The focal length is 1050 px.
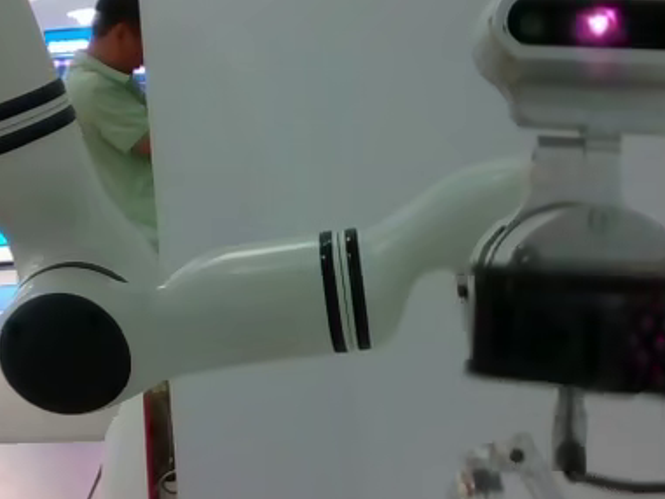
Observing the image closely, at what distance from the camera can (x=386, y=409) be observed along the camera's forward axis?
2.642 ft

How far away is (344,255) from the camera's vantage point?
1.565 feet

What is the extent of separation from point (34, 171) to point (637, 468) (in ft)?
1.743

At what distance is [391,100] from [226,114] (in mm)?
127

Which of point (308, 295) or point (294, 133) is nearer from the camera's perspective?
point (308, 295)

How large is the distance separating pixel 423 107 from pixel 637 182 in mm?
164

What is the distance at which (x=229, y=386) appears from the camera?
0.822 m

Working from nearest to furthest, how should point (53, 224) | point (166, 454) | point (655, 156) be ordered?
point (53, 224), point (655, 156), point (166, 454)

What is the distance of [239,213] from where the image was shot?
81.4 cm

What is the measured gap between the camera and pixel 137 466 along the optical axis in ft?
6.238

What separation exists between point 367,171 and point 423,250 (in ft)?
1.060

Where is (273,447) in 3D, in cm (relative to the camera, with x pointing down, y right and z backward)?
(15.4, -4.6, -82.2)

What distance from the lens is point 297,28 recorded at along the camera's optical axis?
78.9 centimetres

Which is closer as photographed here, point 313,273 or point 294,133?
point 313,273

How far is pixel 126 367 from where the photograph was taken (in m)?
0.467

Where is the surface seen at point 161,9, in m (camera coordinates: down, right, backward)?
(-0.183, -0.130, -0.804)

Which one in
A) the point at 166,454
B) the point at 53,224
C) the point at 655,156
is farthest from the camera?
the point at 166,454

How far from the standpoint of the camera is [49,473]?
3.118 m

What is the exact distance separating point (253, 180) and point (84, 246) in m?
0.340

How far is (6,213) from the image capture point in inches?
18.11

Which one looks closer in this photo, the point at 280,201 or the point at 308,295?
the point at 308,295

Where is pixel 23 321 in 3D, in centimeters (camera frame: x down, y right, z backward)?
(3.1, -13.4, -45.7)

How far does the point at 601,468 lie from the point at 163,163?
15.95 inches
